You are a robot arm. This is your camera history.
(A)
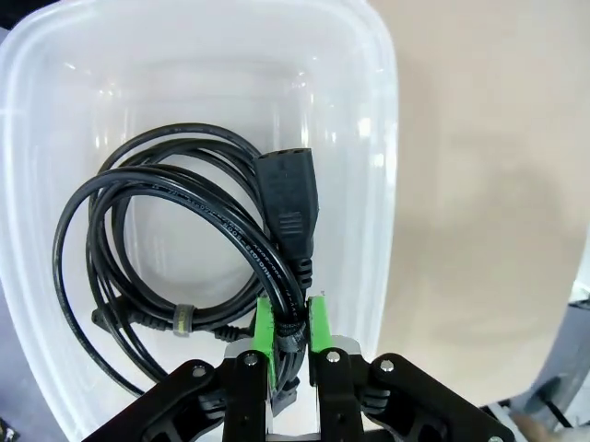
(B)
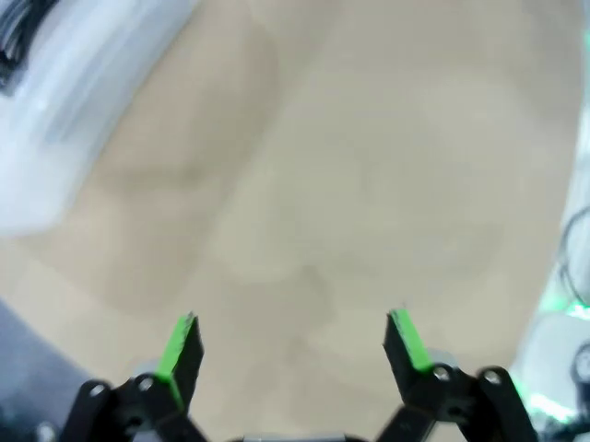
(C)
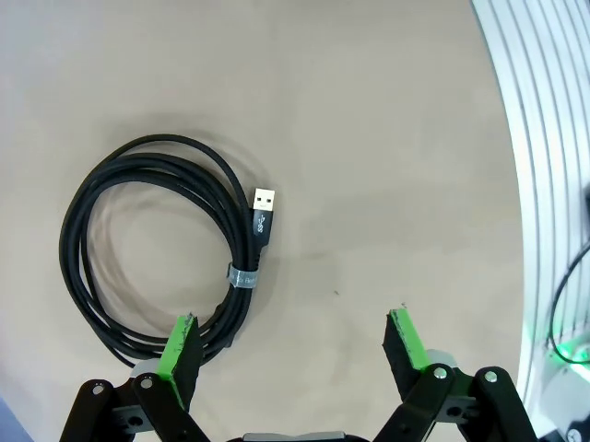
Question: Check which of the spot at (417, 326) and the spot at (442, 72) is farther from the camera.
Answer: spot at (417, 326)

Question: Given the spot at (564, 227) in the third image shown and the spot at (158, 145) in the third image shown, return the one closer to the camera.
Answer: spot at (158, 145) in the third image shown

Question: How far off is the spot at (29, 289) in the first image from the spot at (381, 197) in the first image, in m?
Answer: 0.210

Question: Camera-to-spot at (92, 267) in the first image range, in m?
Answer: 0.211

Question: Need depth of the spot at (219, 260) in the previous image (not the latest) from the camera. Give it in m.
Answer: 0.222

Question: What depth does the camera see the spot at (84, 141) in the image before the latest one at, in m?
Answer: 0.210

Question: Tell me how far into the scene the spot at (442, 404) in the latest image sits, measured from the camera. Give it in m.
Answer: 0.081

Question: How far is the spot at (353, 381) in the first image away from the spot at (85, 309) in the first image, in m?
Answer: 0.231

